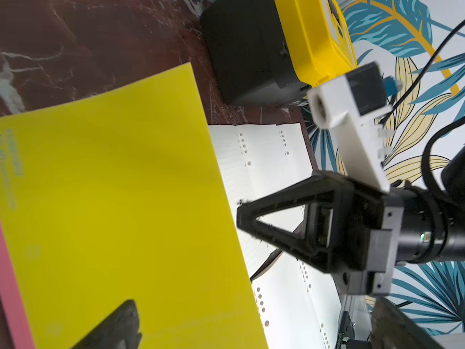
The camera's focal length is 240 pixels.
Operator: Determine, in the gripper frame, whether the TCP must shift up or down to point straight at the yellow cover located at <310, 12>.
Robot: Up
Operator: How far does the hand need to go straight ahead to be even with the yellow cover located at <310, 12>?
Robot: ~11.0 inches
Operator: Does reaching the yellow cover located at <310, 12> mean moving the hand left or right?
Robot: Right
